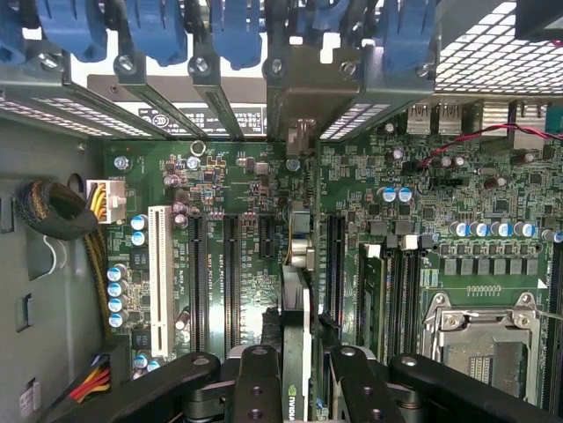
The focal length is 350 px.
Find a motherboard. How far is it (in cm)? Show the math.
Pixel: (435, 266)
Edges: (109, 243), (552, 273)
Size in pixels = sqrt((552 - 109)^2 + (273 - 243)^2) = 444 px
Real size: about 27.3 cm
Depth = focal length * real size / size in pixels = 350 * 27.3 / 444 = 21.5 cm
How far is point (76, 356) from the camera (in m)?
0.183
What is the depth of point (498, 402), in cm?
7.7
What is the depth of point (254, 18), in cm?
8.0
